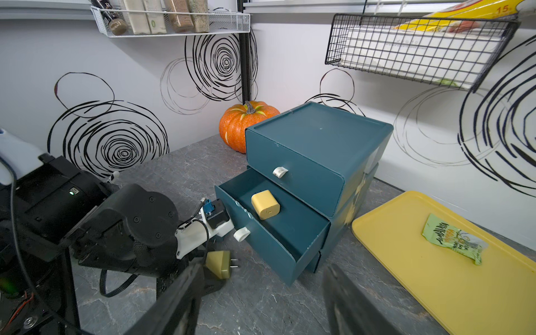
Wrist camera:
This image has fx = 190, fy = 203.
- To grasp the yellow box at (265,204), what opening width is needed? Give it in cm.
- approximately 4 cm
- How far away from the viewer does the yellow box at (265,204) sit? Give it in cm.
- approximately 34 cm
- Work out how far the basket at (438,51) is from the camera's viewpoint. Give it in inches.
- approximately 12 in
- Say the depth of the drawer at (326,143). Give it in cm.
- approximately 30 cm
